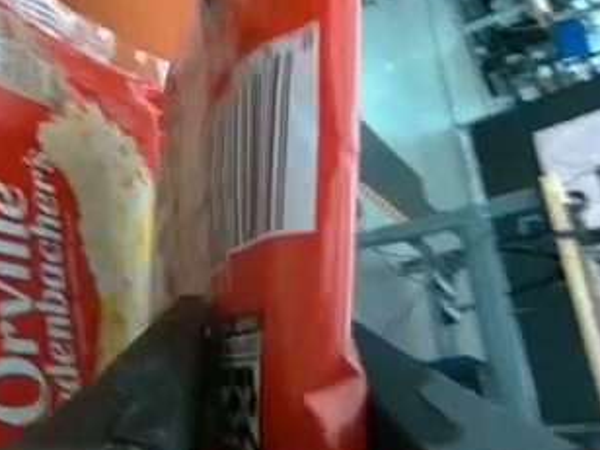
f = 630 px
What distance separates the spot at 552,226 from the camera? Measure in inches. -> I'd say 103.6 in.
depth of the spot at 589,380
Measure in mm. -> It's about 2709 mm away.
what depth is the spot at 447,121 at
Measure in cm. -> The camera is 465.3 cm from the spot at 447,121.
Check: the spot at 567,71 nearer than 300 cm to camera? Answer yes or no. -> no
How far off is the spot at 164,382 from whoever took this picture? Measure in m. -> Roughly 0.070 m.
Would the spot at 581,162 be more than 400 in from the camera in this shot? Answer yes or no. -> no
